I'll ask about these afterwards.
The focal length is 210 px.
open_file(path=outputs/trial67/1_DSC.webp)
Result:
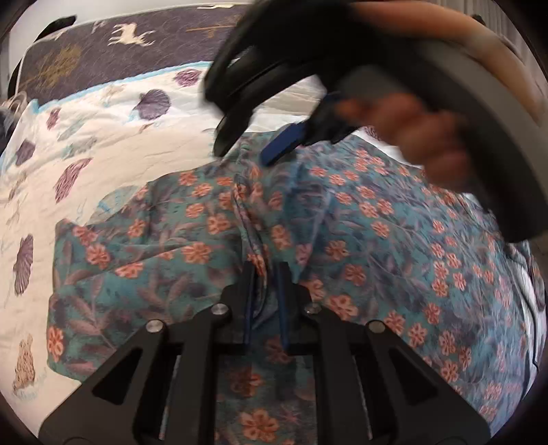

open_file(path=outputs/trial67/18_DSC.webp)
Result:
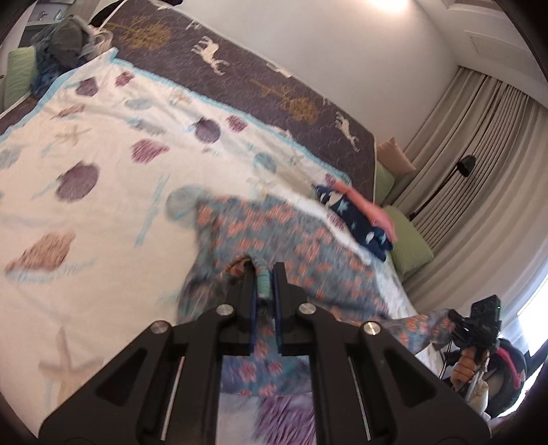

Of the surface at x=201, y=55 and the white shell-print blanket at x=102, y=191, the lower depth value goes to the white shell-print blanket at x=102, y=191.
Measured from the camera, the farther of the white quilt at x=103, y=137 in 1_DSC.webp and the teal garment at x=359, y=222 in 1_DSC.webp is the white quilt.
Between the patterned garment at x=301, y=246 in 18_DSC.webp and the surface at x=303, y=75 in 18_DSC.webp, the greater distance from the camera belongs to the surface at x=303, y=75 in 18_DSC.webp.
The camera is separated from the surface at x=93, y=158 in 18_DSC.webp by 34cm.
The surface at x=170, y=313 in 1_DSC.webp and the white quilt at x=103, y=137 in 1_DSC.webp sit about 45cm from each other.
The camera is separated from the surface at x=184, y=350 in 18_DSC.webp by 6cm.
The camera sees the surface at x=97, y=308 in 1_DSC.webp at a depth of 9cm.
